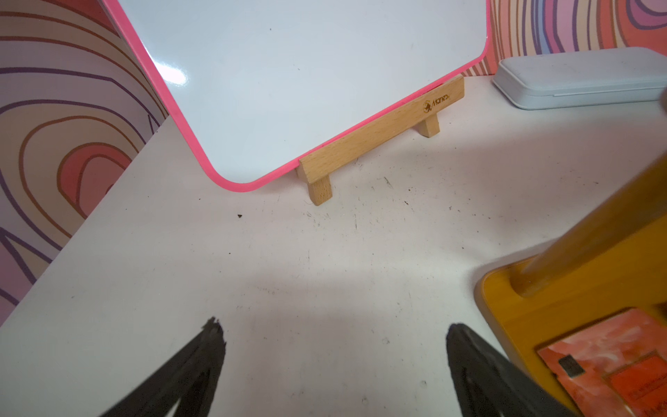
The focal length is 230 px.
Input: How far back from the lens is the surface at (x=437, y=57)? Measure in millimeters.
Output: Roughly 239 mm.
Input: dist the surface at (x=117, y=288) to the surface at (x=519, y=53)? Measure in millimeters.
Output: Roughly 581 mm.
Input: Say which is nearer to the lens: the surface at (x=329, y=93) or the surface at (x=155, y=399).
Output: The surface at (x=155, y=399).
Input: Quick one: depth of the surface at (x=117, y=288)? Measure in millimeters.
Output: Roughly 188 mm.
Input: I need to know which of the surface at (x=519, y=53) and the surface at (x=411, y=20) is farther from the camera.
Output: The surface at (x=519, y=53).
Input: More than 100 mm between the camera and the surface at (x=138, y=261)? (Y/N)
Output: Y.
